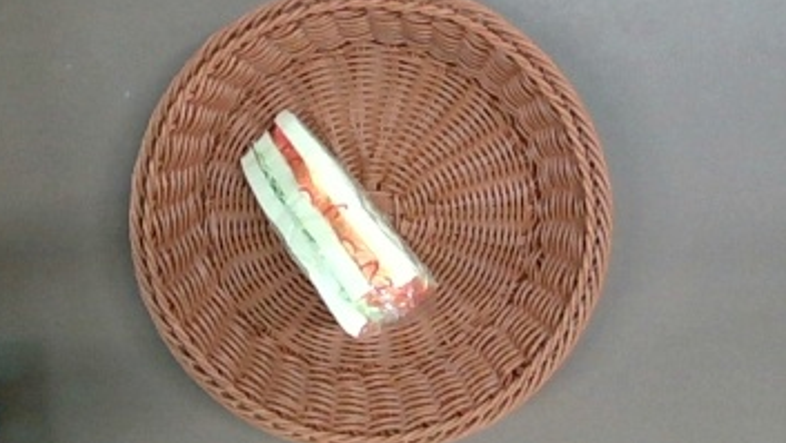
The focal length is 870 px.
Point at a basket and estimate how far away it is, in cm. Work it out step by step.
Position in the image: (448, 116)
Endpoints: (156, 325), (584, 111)
Apparent span = sqrt((584 - 156)**2 + (325 - 111)**2) = 479 px
Physical span ~ 29.4 cm
Depth = focal length * physical span / apparent span = 870 * 29.4 / 479 = 53.4 cm
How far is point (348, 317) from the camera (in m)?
0.462
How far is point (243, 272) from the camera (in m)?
0.575
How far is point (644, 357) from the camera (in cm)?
59.2
